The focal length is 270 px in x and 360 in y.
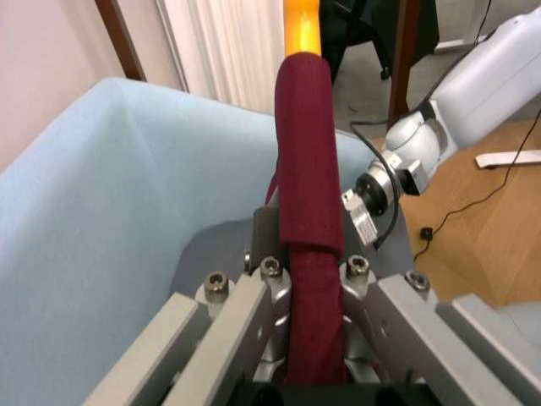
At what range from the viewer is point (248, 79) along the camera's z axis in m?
1.207

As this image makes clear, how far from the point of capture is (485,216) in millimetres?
1107

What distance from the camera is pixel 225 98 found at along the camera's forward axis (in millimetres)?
1248

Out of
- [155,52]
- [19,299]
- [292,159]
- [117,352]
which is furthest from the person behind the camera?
[155,52]

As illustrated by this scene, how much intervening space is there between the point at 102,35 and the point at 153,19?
0.313 m

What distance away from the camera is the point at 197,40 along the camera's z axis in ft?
3.708

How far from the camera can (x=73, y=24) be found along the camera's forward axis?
67.4 cm

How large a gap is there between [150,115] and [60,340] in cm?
39.0

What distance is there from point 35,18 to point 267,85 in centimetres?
81.4

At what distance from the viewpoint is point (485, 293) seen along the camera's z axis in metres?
0.949

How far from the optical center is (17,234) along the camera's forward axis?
0.410 m

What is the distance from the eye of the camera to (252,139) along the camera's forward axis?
67.1cm

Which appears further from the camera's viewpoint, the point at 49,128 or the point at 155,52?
the point at 155,52

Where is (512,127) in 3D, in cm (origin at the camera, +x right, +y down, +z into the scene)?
(120.8, -29.1, 134.7)

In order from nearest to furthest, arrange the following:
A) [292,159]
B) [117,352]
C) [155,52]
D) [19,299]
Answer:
1. [292,159]
2. [19,299]
3. [117,352]
4. [155,52]

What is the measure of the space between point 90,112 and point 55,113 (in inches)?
3.74

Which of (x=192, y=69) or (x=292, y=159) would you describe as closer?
(x=292, y=159)

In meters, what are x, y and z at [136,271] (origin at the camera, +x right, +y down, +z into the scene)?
(-0.304, 0.113, 0.621)

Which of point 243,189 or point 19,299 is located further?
point 243,189

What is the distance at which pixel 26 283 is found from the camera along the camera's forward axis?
40.6cm

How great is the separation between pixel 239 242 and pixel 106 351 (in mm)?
355

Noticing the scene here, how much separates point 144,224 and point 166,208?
88mm

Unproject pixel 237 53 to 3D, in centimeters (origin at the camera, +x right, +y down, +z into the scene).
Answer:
(-13.6, -47.9, 114.8)
